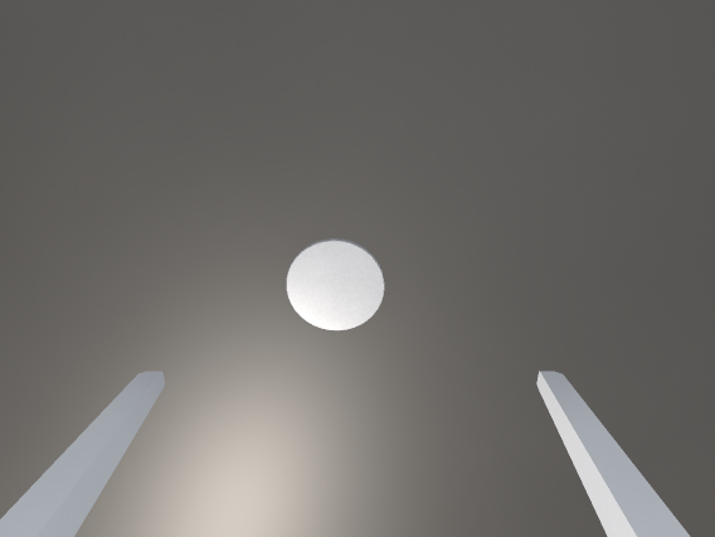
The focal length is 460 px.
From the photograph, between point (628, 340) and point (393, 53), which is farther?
point (628, 340)

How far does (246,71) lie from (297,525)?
5.49 inches

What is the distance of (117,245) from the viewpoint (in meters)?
0.119

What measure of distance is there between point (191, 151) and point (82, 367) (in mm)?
72

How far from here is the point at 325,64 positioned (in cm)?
10.3

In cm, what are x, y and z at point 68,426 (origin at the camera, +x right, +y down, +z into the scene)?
(-8.8, 4.8, 14.1)

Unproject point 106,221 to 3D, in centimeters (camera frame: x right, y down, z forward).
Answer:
(-6.2, -1.2, 11.7)

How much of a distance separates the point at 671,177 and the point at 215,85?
0.108 m

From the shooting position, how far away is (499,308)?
0.123 metres

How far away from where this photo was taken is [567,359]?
12.8cm

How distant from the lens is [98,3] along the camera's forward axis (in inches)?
3.92

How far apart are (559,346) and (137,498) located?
0.463 ft

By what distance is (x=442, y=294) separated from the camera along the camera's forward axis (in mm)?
122

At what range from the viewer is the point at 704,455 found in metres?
0.140

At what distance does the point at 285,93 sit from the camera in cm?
10.5
